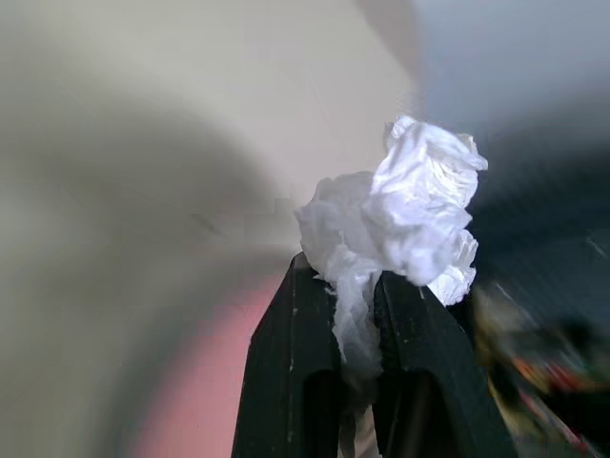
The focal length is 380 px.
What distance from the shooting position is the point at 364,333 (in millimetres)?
67

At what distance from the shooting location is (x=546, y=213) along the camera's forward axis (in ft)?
2.823

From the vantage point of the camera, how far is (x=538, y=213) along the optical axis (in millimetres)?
866

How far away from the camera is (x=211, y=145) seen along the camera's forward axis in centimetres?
21.5

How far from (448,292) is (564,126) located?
0.985 meters

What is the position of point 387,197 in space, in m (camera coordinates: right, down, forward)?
(0.019, -0.007, 0.081)

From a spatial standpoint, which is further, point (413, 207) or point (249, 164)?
point (249, 164)

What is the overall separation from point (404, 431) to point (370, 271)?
28mm

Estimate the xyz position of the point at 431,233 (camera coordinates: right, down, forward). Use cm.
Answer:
(2.7, 0.1, 7.7)

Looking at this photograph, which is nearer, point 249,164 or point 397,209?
point 397,209

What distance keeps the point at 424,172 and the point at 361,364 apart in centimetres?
4.7

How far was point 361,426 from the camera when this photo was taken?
0.069 meters

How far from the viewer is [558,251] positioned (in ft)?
2.832

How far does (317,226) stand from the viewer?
8.4cm

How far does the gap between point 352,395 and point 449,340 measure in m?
0.020

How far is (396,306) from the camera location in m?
0.066

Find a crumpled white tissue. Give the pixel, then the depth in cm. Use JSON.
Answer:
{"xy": [412, 211], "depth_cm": 8.0}

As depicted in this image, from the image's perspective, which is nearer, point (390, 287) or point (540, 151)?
point (390, 287)
